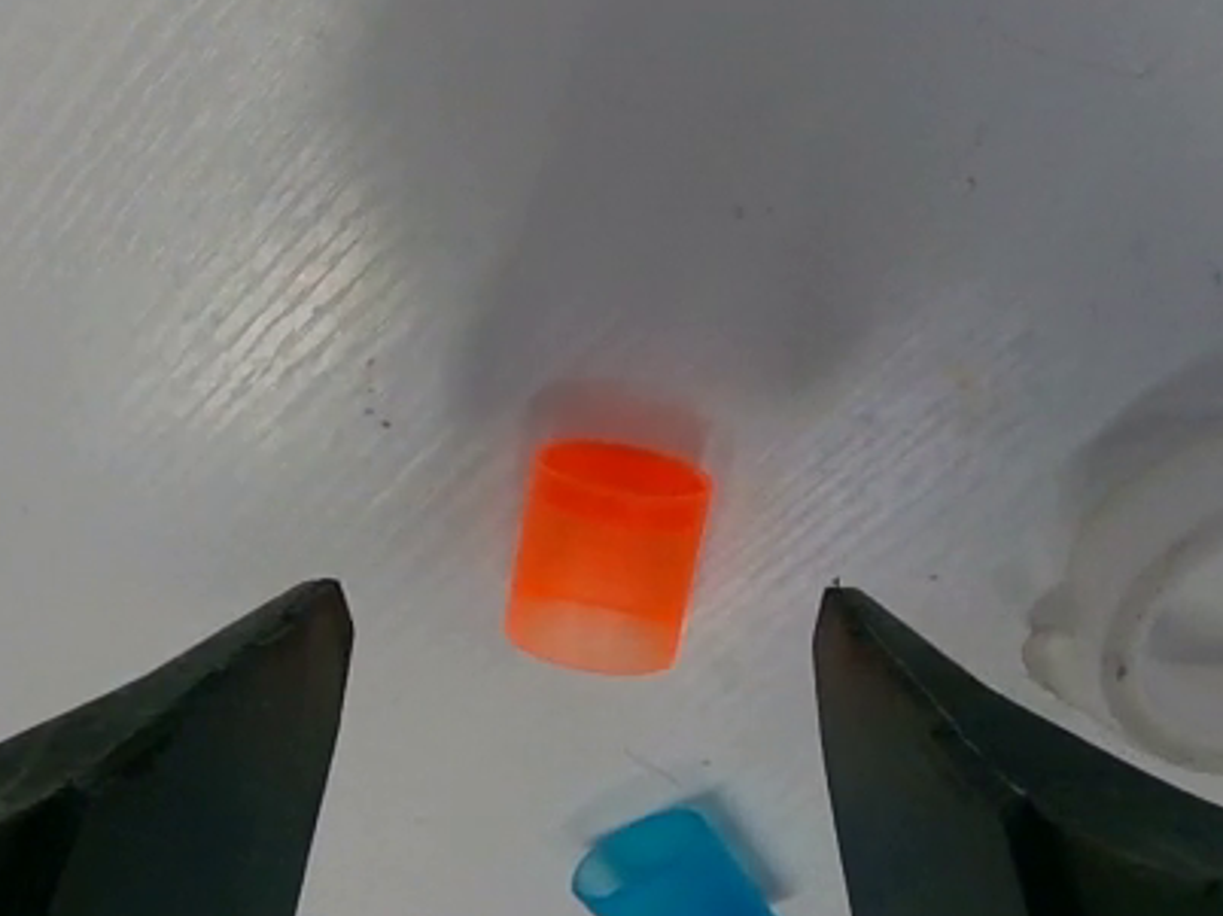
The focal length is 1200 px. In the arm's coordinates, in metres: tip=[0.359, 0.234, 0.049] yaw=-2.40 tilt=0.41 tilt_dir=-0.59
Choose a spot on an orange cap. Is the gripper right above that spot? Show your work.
Orange cap: pixel (613, 521)
Going straight down, the gripper lands at: (597, 531)
Offset right in the image ≈ 0.002 m
Offset up in the image ≈ 0.002 m
Image right, in the arm's axes = (cos(yaw), sin(yaw)) = (cos(-2.40), sin(-2.40)) = (-0.737, -0.675)
Image up, in the arm's axes = (-sin(yaw), cos(yaw)) = (0.675, -0.737)
Move = offset right × image right + offset up × image up = 0.002 × (-0.737, -0.675) + 0.002 × (0.675, -0.737) = (0.000, -0.003) m
Target = tip + move = (0.359, 0.234) + (0.000, -0.003) = (0.359, 0.231) m
Length of the move = √(0.000² + (-0.003)²) = 0.003 m
Lined up (within 0.02 m)? 0.003 < 0.02, so yes
